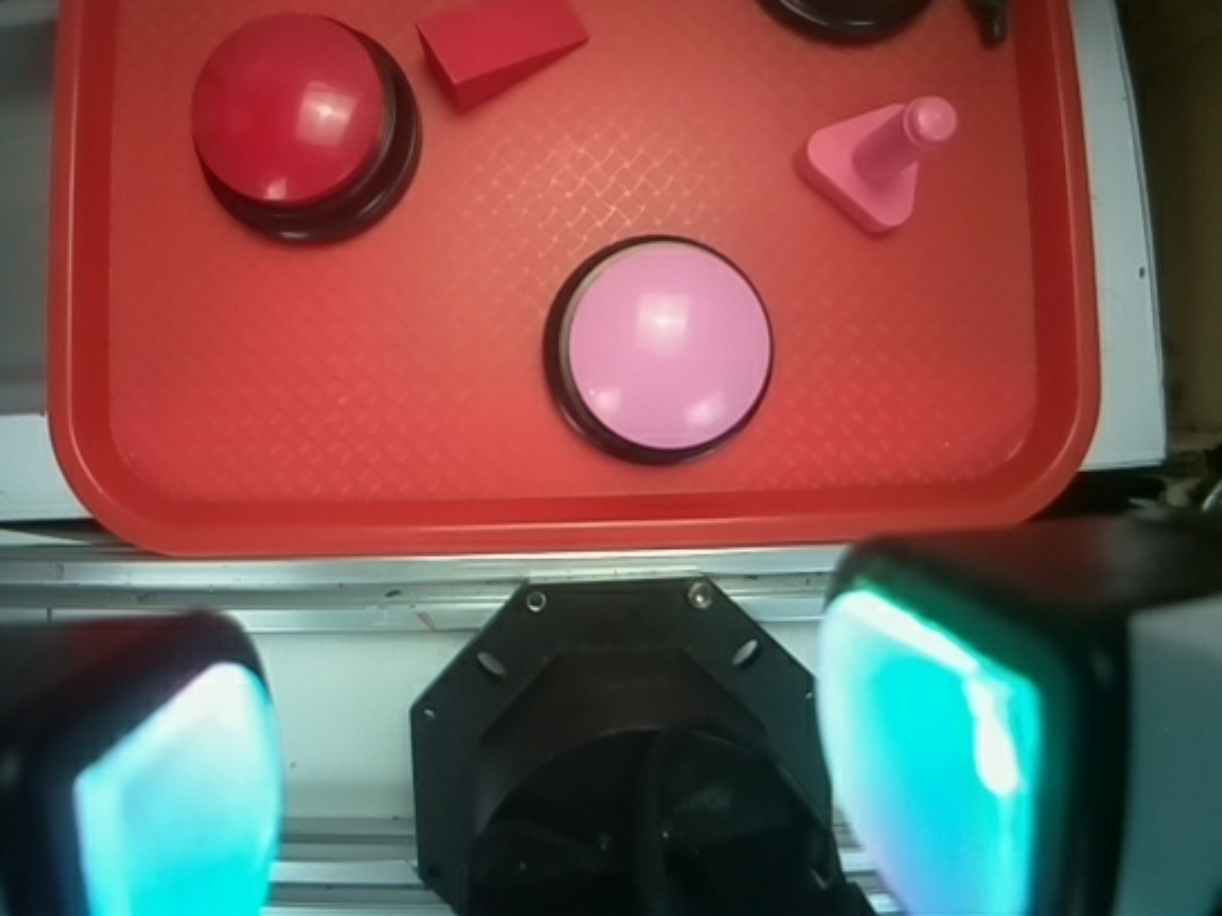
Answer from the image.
depth to the red button @ (298, 117) - 25cm
the red wedge block @ (499, 43) measured width - 3cm
the pink bolt @ (883, 164) depth estimate - 26cm
